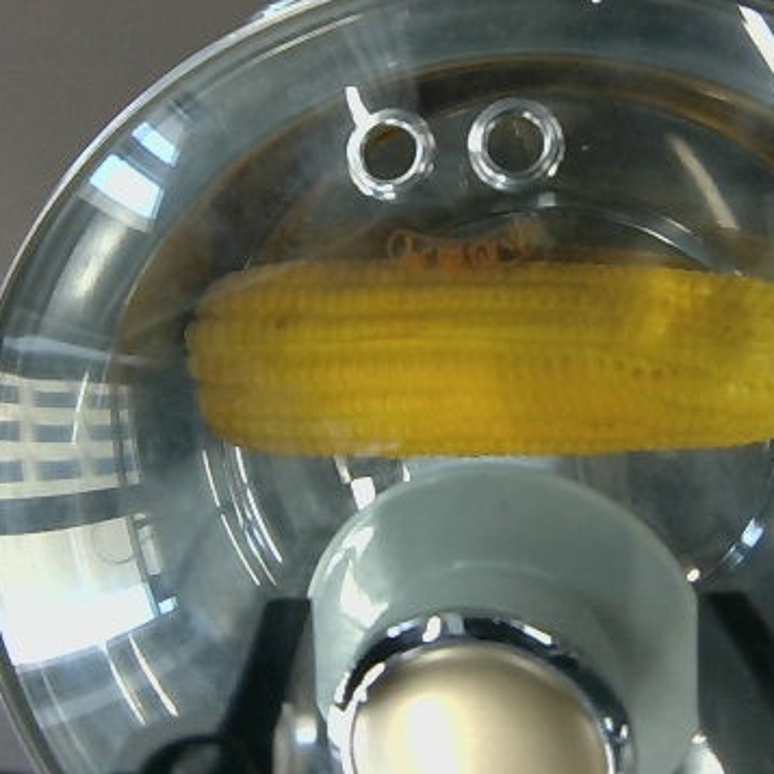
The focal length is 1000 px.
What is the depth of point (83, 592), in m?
0.24
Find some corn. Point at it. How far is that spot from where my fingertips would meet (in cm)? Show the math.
Where the fingertips would meet: at (503, 643), depth ≈ 16.0 cm
Corn: at (315, 358), depth ≈ 24.6 cm
Ahead = object depth − fingertip depth = 24.6 − 16.0 = 8.6 cm
Right of the fingertips ≈ -4.0 cm
Down from the fingertips ≈ -3.7 cm
Straight-line distance = √(ahead² + right² + down²) = √(8.6² + (-4.0)² + (-3.7)²) = 10.2 cm
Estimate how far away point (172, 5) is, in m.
0.33
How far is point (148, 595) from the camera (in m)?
0.25
